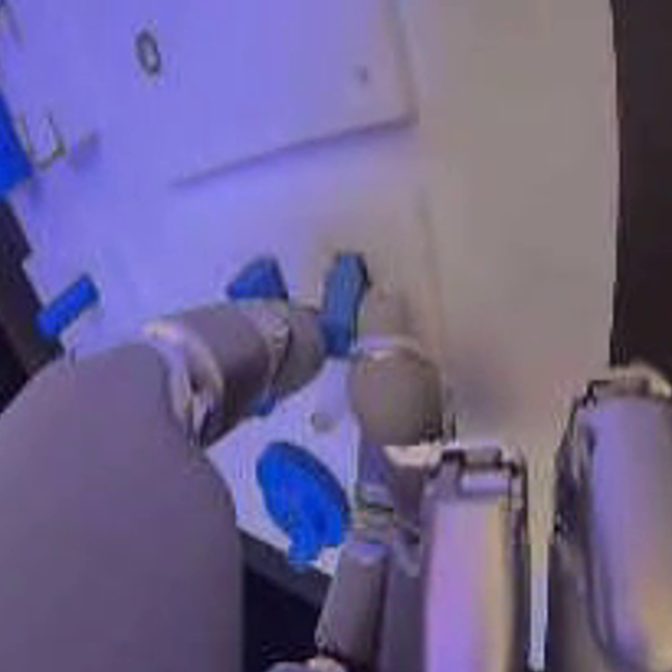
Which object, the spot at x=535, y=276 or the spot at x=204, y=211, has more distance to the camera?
The spot at x=204, y=211.
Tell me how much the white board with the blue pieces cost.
Can't tell from the photo.
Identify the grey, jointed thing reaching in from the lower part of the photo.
It is a robotic hand with several segmented fingers.
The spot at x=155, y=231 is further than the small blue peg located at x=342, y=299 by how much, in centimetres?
6.0 centimeters.
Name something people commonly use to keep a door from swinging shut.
A doorstop.
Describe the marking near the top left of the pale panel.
It is a small dark oval ring, like a zero or the letter O.
